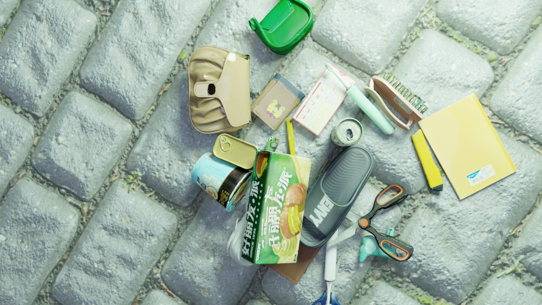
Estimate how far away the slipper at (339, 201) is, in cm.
87.7
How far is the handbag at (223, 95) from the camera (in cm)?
90.6
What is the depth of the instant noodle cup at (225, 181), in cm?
91.5
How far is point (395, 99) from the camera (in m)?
0.86
